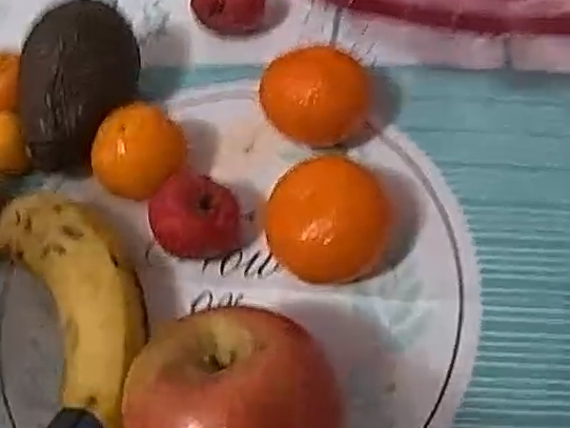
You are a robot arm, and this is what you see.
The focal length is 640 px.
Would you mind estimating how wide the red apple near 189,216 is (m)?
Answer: It measures about 0.034 m.
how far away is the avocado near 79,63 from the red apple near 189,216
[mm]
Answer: About 89 mm apart.
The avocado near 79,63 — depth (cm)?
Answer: That's 24.9 cm.
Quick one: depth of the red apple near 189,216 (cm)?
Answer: It's about 22.8 cm away.
